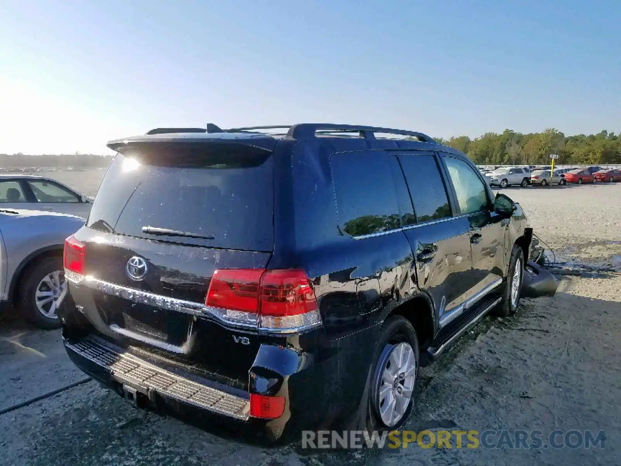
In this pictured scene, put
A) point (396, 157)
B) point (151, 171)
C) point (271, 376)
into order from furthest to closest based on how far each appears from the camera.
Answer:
point (396, 157) → point (151, 171) → point (271, 376)

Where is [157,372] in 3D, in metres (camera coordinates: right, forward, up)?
(-0.83, 2.47, -0.75)

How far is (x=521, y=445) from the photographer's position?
296 centimetres

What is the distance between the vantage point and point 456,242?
357 cm

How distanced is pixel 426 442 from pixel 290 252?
5.67 ft

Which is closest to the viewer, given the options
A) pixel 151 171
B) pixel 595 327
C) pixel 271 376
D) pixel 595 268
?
pixel 271 376

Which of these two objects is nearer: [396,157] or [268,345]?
[268,345]

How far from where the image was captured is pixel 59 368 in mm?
3904

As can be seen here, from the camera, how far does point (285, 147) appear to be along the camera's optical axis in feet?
7.73

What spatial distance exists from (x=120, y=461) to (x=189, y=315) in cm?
115

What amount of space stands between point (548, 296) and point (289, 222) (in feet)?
16.6

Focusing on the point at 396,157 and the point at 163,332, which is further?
the point at 396,157

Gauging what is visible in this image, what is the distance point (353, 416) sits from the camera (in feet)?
8.32

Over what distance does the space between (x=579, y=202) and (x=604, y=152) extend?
6758 cm

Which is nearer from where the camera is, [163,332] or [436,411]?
[163,332]

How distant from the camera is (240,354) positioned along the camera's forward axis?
2205mm

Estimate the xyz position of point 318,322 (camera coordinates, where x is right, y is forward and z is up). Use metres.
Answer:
(0.04, 2.23, -0.44)

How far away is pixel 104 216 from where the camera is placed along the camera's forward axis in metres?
2.90

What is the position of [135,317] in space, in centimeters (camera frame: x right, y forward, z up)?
(-99, 257, -47)

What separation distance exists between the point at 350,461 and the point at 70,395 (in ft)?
7.17

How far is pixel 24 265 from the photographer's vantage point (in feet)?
15.0

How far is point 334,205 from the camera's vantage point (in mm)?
2484

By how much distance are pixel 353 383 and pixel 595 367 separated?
2796 mm
